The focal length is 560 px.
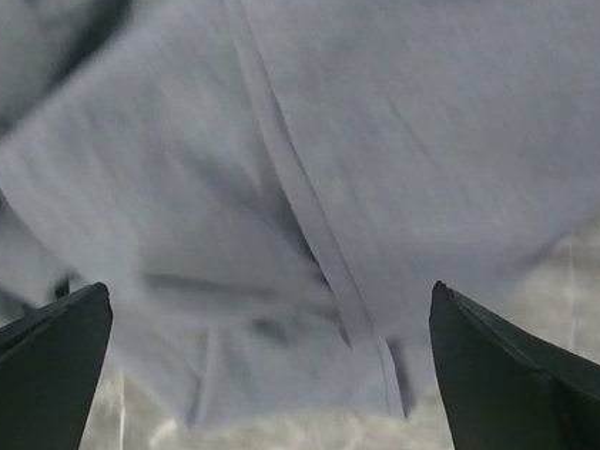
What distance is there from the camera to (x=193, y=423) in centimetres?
21.2

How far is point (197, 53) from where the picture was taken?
15.4 centimetres

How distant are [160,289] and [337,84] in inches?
3.28

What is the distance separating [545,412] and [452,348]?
0.046 m

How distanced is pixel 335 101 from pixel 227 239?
0.169ft

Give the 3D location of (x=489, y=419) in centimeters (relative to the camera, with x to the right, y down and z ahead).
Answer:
(3.5, 3.6, 10.4)

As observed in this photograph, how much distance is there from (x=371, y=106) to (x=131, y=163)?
72 mm

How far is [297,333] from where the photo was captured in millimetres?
220

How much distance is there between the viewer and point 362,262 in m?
0.179

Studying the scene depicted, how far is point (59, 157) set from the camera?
0.504ft

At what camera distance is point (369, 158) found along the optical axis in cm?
17.1

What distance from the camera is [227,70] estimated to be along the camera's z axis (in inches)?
6.09

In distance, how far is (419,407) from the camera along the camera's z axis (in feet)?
0.827

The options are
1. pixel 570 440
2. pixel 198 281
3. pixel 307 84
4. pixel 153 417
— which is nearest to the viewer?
pixel 570 440

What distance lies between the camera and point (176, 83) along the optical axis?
0.156 meters

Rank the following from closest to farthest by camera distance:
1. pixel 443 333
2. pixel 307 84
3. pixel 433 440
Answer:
pixel 443 333 → pixel 307 84 → pixel 433 440

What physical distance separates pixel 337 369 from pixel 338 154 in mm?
107

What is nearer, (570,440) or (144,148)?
(570,440)

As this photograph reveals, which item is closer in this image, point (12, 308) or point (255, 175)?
point (255, 175)

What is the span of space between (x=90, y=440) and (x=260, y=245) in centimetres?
19.8

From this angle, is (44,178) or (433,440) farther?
(433,440)

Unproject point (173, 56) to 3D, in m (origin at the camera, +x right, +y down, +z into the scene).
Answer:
(-0.035, -0.047, 0.154)

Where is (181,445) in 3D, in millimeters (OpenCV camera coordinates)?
(-61, 114, 285)
